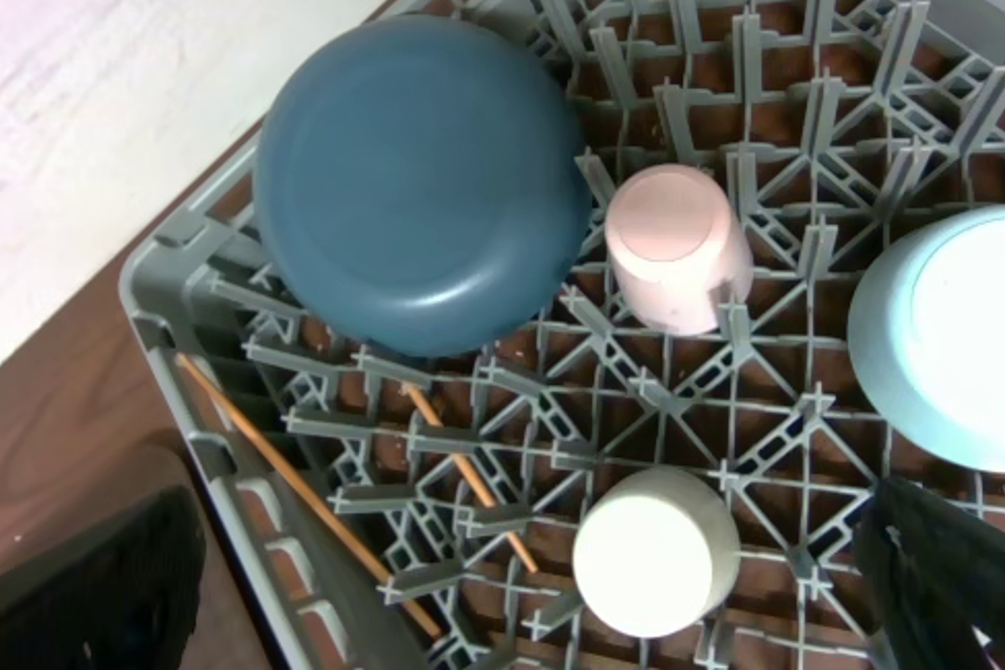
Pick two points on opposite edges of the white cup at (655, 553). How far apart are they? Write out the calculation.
Actual size ≈ 6.2 cm
Opposite edges: (600, 498), (712, 611)
Size in the image = sqrt((712 - 600)^2 + (611 - 498)^2) = 159 px
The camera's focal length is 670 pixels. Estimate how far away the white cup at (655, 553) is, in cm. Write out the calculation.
Depth = focal length * actual size / size in the image = 670 * 6.2 / 159 = 26.1 cm
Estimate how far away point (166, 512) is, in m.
0.086
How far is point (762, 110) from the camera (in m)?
0.407
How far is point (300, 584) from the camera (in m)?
0.357
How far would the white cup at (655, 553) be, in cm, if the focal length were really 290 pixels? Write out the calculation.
Depth = focal length * actual size / size in the image = 290 * 6.2 / 159 = 11.3 cm
